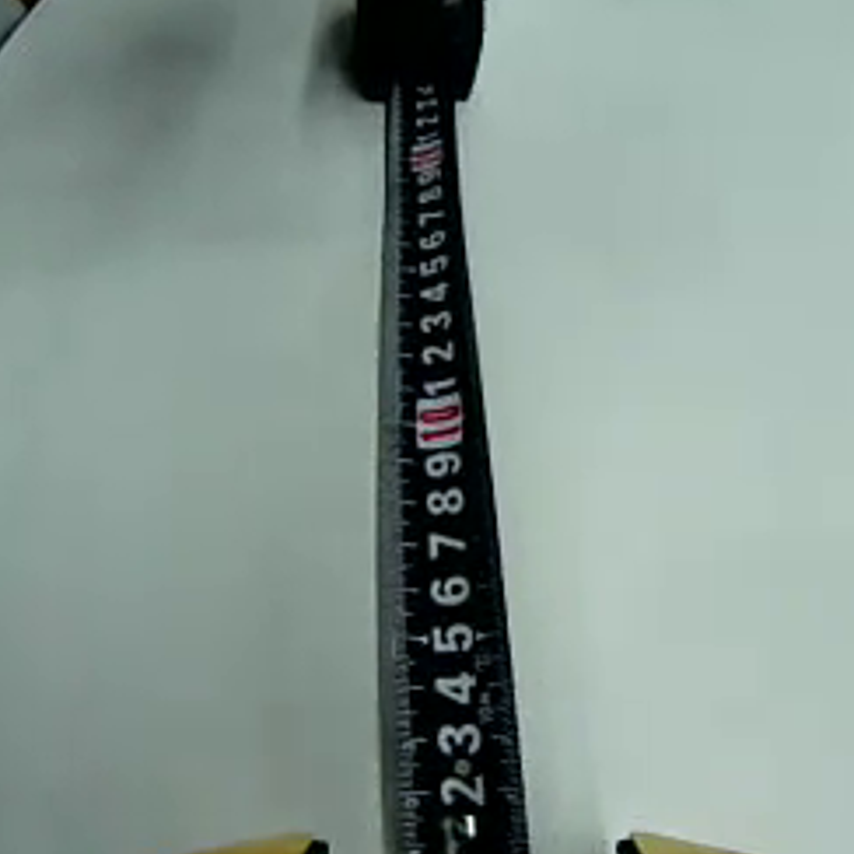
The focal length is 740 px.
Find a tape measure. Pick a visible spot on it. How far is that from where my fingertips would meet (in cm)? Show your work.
Where the fingertips would meet: pixel (474, 832), depth ≈ 12.5 cm
Tape measure: pixel (449, 684), depth ≈ 13.4 cm
Ahead = object depth − fingertip depth = 13.4 − 12.5 = 0.9 cm
Right of the fingertips ≈ -0.4 cm
Down from the fingertips ≈ -2.6 cm
Distance = √(ahead² + right² + down²) = √(0.9² + (-0.4)² + (-2.6)²) = 2.8 cm
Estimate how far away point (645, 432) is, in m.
0.177
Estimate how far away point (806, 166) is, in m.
0.227
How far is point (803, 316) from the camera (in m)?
0.195
